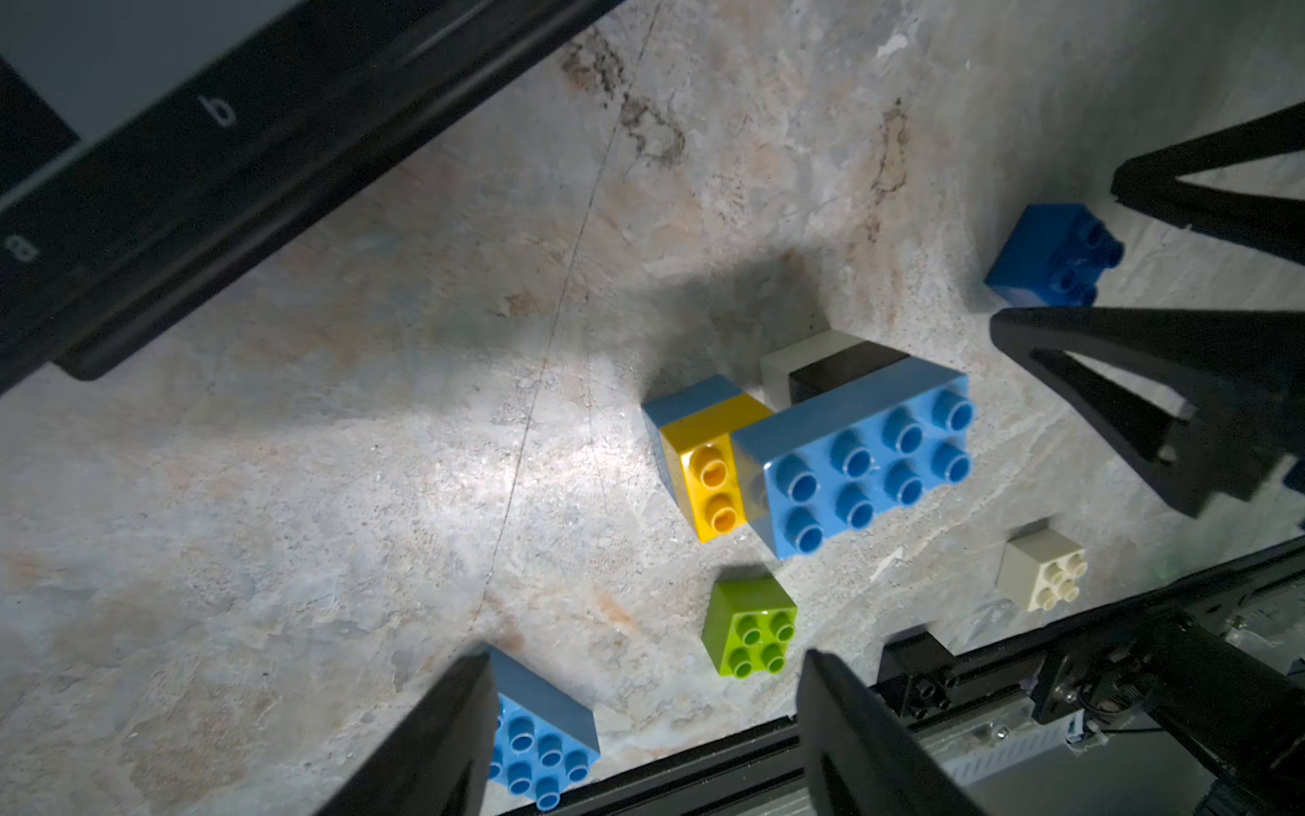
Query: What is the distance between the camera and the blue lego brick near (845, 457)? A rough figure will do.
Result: 12 cm
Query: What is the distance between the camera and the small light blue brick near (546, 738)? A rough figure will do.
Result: 18 cm
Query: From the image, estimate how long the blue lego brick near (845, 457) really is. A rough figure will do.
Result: 7 cm
